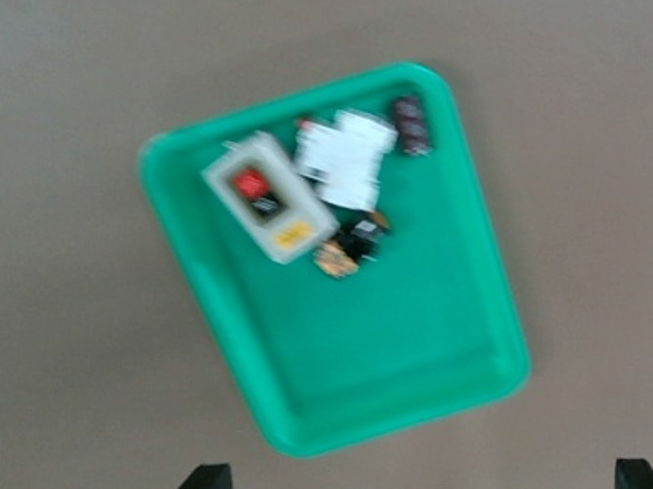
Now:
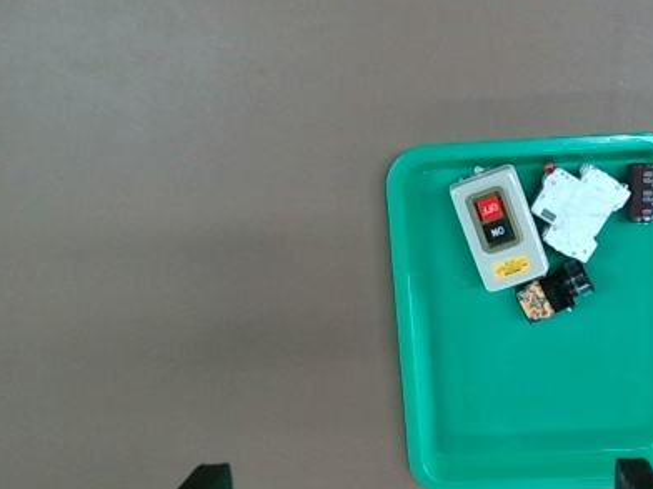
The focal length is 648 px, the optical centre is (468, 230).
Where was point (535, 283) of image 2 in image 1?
[328, 242]
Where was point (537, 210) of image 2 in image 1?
[304, 171]
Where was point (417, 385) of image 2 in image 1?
[245, 366]
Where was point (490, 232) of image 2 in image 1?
[258, 206]
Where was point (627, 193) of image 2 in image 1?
[393, 132]
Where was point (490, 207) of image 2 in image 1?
[249, 182]
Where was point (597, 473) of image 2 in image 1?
[445, 399]
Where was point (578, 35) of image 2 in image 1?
out of view
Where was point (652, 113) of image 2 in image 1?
[399, 39]
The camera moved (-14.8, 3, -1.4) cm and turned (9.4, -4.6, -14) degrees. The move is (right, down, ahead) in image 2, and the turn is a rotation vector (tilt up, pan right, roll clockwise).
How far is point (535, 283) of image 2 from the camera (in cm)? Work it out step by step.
Match in image 1: (328, 242)
Lens distortion: small
Corrected for the turn = (328, 242) rotated by (-9.4, 4.6, 14) degrees = (368, 320)
Shift in x = 368 - 535 = -167 px
Pixels from centre = 368 - 468 = -100 px
Depth = (focal length × move right - pixels from centre × move ahead) / shift = (648 × (-14.8) - (-100) × (-1.4)) / (-167) = (-9590.4 - 140) / (-167) = -9730.4 / (-167) = 58.3 cm
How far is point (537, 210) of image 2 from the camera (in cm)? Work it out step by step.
Match in image 1: (304, 171)
Lens distortion: small
Corrected for the turn = (304, 171) rotated by (-9.4, 4.6, 14) degrees = (365, 246)
Shift in x = 365 - 537 = -172 px
Pixels from centre = 365 - 468 = -103 px
Depth = (focal length × move right - pixels from centre × move ahead) / shift = (648 × (-14.8) - (-103) × (-1.4)) / (-172) = (-9590.4 - 144.2) / (-172) = -9734.6 / (-172) = 56.6 cm
